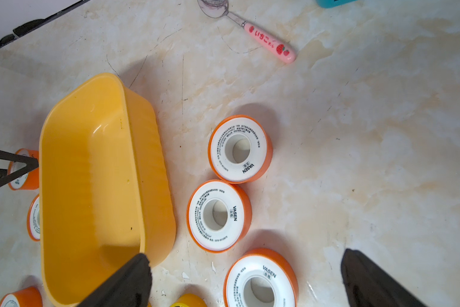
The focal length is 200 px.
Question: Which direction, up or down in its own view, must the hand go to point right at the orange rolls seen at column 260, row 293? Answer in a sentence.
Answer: To face the orange rolls seen at column 260, row 293 head-on, the arm should shift in its camera frame down.

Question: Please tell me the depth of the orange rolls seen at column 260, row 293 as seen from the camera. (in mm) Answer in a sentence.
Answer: The estimated depth of the orange rolls seen at column 260, row 293 from the camera is 211 mm.

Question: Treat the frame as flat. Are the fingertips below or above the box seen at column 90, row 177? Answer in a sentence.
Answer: The fingertips appear below the box seen at column 90, row 177 in the frame.

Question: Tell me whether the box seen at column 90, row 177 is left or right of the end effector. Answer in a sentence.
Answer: Aligning the TCP with the box seen at column 90, row 177 requires a shift to the left.

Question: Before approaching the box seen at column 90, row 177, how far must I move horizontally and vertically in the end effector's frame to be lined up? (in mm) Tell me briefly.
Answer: Move 256 mm to the left and 98 mm down.

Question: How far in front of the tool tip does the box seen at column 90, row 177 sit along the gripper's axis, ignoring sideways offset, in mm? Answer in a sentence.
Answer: The box seen at column 90, row 177 lies ahead of the gripper tips, along the gripper axis, by 208 mm.

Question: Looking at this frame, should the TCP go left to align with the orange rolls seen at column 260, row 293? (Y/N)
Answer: N

